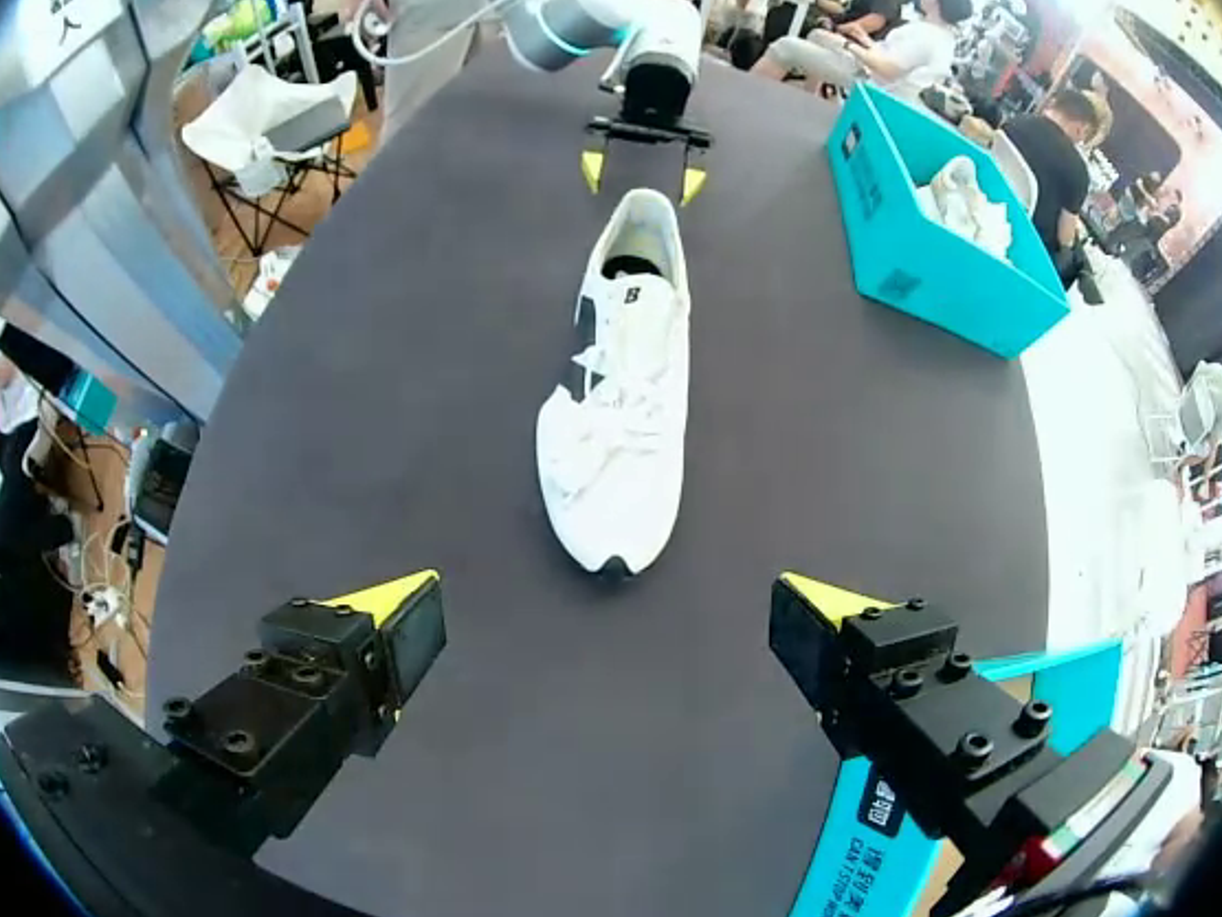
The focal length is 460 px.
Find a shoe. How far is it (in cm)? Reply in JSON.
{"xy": [609, 432], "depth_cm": 29.6}
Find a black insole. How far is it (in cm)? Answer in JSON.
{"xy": [629, 262], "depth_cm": 37.2}
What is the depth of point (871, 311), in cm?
47.2
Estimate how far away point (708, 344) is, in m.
0.423
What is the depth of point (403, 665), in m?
0.079
